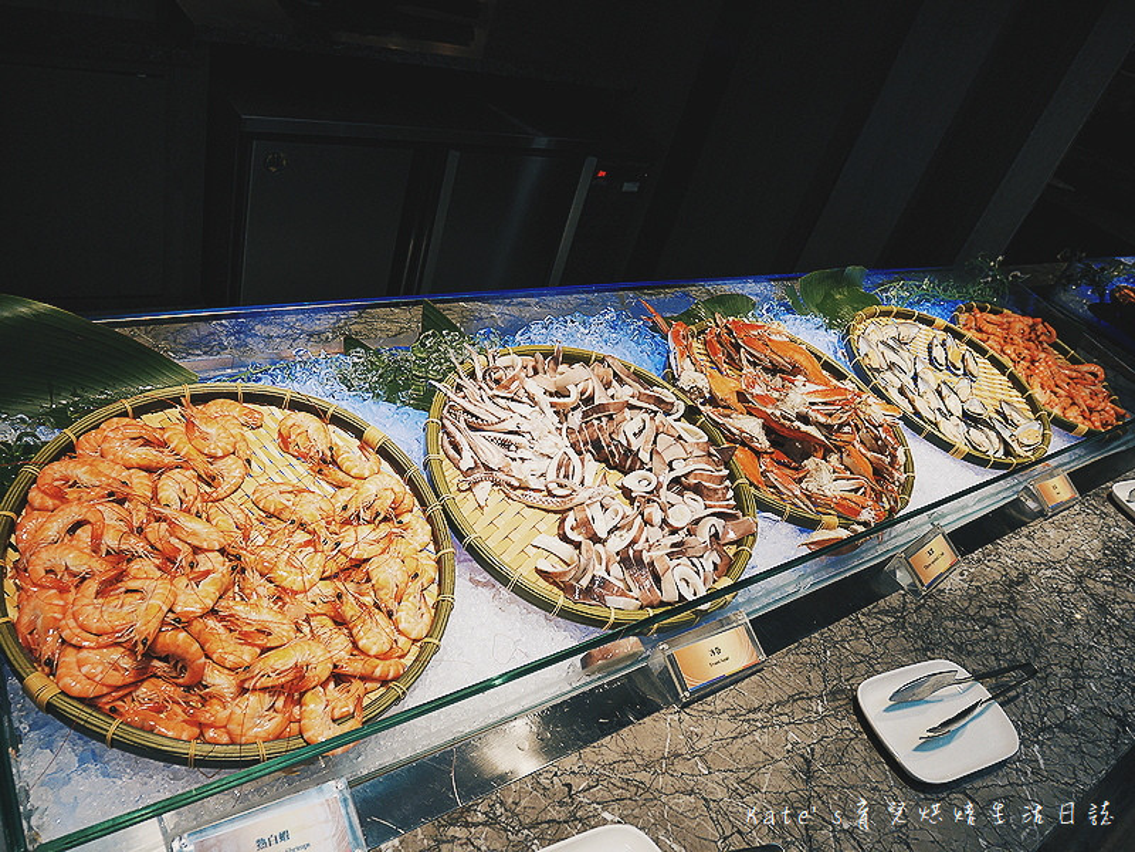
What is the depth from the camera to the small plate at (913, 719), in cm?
90.5
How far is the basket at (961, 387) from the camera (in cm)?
134.6
